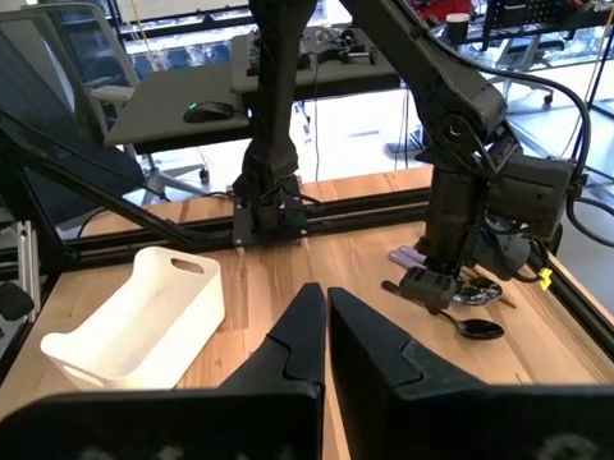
Question: Please report the distance between the lens and point (252, 77).
Answer: 1.05 m.

Question: Which of point (260, 30) and point (351, 198) is the camera farther from?
Answer: Point (351, 198).

Question: Point (181, 42) from point (260, 30), distance?
Answer: 2.76 m.

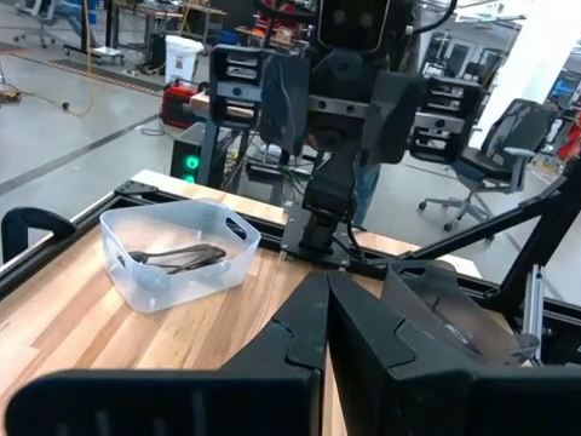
Question: Please report the distance between the lens and point (28, 379).
Answer: 0.38 m.

Question: Which of point (208, 250) and point (72, 69) is the camera farther from?
Answer: Point (72, 69).

Question: Point (80, 125) from point (556, 35), distance?
Answer: 4.90 m.

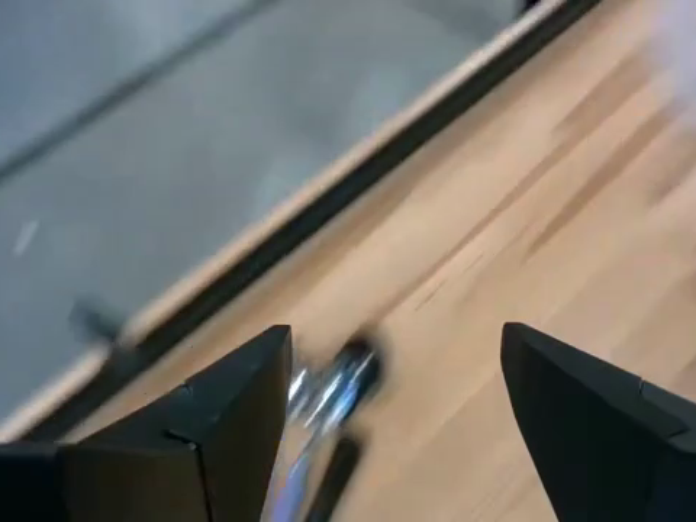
Question: Please report the distance between the lens and point (51, 164).
Answer: 1.60 m.

Question: Which of point (121, 412) and point (36, 90) is the camera farther from?
Answer: Point (36, 90).

Question: Point (36, 90) from point (693, 295), distance?
Answer: 2.10 m.

